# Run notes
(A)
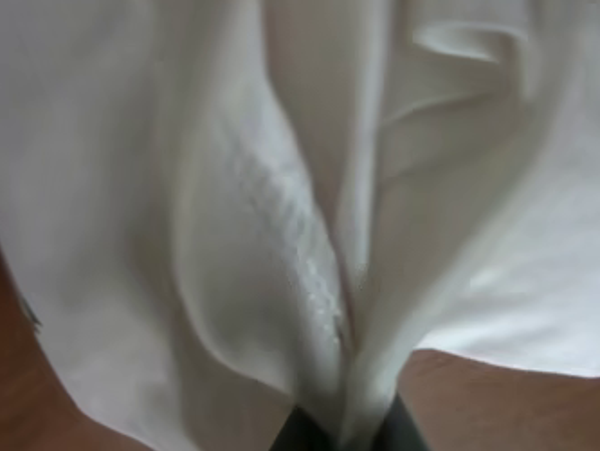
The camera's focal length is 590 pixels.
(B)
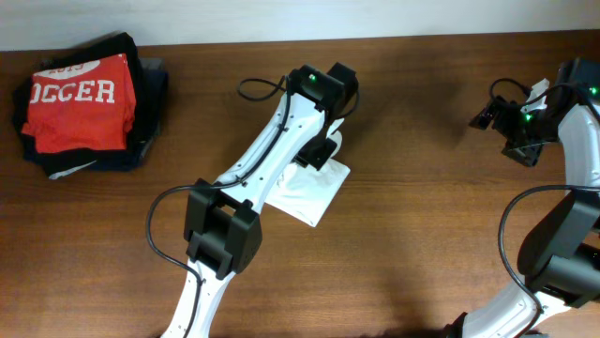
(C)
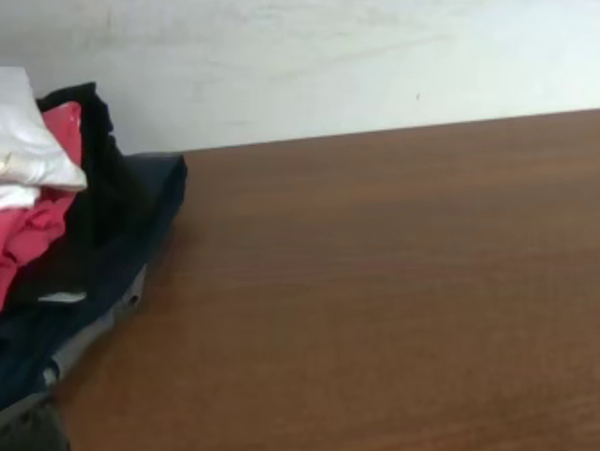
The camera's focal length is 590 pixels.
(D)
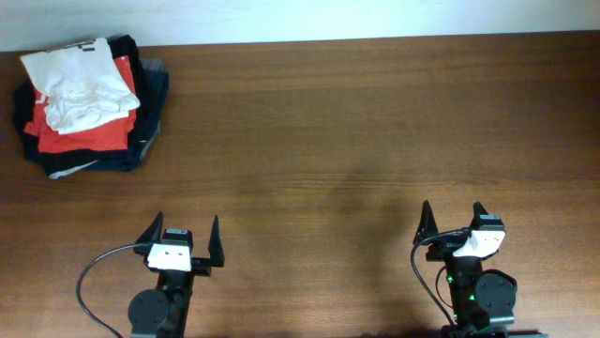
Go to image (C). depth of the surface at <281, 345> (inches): 14.1
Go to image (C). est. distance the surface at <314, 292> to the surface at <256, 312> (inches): 1.6
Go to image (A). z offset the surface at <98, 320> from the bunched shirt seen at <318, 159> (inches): 2.2
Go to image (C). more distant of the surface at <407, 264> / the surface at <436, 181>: surface at <436, 181>
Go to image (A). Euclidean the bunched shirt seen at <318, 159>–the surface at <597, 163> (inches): 3.3
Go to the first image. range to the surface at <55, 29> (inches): 7.2
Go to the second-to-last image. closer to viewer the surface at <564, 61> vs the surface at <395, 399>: surface at <395, 399>
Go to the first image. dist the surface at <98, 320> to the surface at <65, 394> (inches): 3.0
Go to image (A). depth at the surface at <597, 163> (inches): 6.5
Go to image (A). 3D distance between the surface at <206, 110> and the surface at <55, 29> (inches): 2.1
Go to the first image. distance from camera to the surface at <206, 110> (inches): 7.0
